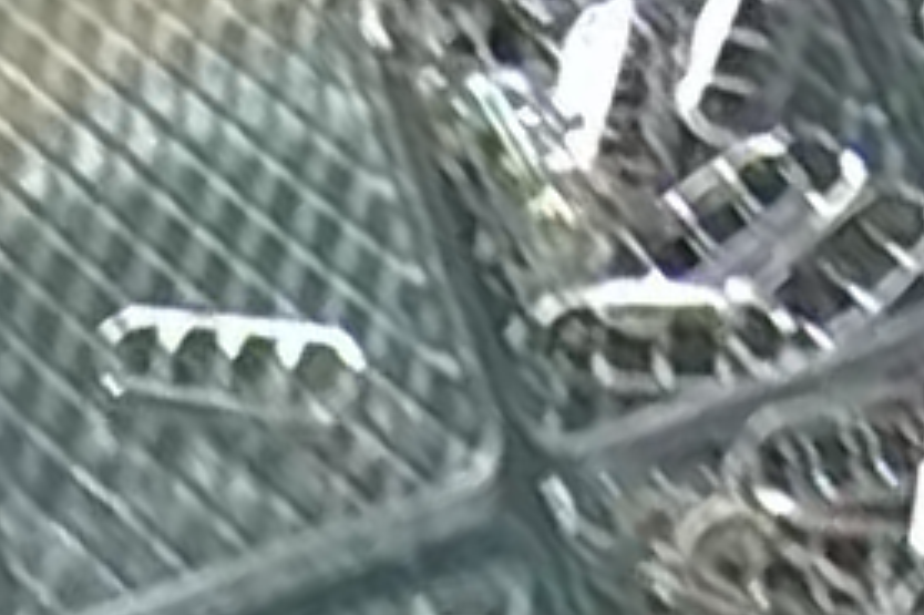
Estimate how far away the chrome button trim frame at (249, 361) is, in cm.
47.8
